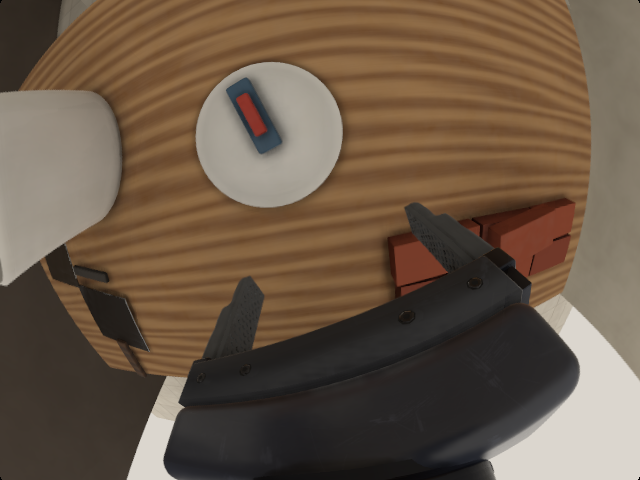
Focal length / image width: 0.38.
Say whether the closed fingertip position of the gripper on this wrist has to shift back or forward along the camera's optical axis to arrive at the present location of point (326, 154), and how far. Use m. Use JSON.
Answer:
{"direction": "forward", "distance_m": 0.257}

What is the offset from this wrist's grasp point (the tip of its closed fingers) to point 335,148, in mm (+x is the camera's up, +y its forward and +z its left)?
(174, 253, -22)

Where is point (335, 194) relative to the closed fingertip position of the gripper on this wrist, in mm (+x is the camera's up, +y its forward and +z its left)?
(98, 303, -24)

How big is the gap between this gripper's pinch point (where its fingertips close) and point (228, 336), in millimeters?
81

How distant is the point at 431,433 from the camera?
0.095ft

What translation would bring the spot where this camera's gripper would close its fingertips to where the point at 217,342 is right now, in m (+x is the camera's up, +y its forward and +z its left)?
(-0.041, -0.051, 0.057)

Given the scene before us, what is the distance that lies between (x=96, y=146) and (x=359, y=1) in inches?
23.09

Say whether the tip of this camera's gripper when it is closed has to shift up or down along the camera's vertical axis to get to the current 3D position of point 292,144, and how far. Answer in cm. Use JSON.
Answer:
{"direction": "up", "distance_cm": 17.9}

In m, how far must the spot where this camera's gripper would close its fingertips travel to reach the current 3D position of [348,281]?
0.401

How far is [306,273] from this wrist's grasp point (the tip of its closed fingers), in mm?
382

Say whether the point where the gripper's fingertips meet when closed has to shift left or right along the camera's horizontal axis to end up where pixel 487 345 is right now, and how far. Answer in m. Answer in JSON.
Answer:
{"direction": "right", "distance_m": 0.028}

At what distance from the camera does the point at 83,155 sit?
0.272m

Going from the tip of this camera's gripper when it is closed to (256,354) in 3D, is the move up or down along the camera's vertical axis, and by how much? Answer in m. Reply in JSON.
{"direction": "down", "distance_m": 0.027}

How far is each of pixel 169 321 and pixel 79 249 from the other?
0.390m

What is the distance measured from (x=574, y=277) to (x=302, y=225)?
2471 millimetres

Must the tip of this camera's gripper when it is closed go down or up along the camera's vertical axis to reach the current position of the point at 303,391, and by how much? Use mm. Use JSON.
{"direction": "down", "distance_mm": 28}

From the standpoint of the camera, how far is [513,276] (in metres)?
0.061

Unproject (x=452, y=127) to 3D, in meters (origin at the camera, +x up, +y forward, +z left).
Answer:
(0.231, 0.403, -0.272)

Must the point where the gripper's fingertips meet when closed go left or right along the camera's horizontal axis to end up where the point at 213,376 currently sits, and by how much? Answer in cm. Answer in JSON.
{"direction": "left", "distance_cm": 4.2}

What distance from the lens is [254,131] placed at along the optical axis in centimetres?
35.9
